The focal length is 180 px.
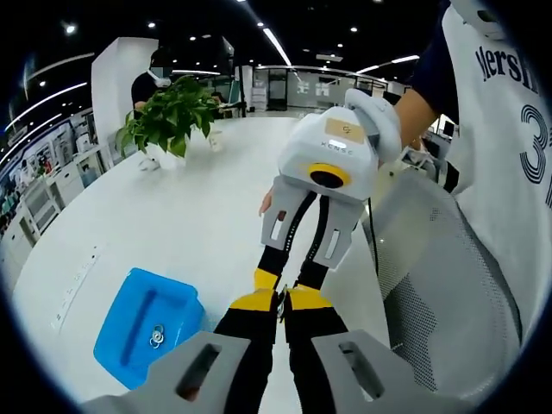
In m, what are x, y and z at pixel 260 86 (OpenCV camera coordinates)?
(-0.685, -4.310, 5.410)

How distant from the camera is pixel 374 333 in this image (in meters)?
0.18

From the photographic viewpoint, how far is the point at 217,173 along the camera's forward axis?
556 mm

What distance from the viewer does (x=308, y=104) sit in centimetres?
556.7

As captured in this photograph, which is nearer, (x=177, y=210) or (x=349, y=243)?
(x=349, y=243)

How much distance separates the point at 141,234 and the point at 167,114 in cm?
35.2

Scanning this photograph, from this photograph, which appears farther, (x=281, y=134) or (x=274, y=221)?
(x=281, y=134)

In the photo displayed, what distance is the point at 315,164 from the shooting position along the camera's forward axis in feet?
0.34

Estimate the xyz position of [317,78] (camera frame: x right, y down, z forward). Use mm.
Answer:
(1329, -4499, 5033)

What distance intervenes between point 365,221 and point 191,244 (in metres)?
0.36

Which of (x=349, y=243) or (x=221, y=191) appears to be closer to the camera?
(x=349, y=243)

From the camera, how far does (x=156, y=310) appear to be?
0.19 m

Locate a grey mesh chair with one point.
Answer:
(431, 276)

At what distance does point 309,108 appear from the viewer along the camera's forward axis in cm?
552.5

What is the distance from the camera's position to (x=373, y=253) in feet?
1.02

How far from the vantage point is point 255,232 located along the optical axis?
34.7 cm

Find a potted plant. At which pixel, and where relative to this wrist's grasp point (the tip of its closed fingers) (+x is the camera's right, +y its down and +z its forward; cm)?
(168, 116), offset (-32.9, -32.7, 29.8)

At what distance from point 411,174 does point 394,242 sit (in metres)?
0.13

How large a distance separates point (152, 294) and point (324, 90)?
266.68 inches
